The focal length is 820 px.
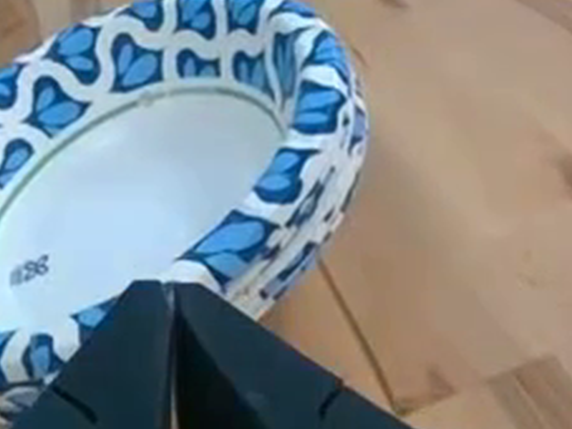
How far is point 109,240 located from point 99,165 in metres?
0.044

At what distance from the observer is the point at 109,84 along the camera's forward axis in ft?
1.112

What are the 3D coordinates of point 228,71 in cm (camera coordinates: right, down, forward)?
(-2.3, -5.5, 32.0)

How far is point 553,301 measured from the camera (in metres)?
0.248

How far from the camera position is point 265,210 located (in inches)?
8.39

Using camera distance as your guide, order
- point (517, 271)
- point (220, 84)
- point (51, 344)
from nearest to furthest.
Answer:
point (51, 344) < point (517, 271) < point (220, 84)

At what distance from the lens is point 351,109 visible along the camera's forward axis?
24.4cm

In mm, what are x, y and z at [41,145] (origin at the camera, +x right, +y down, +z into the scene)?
(-104, -29, 337)

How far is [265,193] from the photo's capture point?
0.712ft

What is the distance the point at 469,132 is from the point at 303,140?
3.92 inches

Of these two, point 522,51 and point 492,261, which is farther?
point 522,51

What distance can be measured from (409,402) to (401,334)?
0.023 meters

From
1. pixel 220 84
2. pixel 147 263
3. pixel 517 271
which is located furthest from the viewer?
pixel 220 84

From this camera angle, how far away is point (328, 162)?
0.750ft

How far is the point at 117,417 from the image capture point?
0.068 m

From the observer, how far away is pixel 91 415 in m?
0.068

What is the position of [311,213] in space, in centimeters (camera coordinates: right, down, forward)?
(0.6, 0.0, 22.1)

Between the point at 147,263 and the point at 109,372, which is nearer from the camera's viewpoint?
the point at 109,372

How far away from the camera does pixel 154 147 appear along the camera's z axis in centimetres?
32.9

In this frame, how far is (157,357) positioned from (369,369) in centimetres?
17.5

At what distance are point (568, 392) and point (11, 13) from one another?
1.500ft

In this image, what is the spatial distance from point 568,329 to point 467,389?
0.103 ft
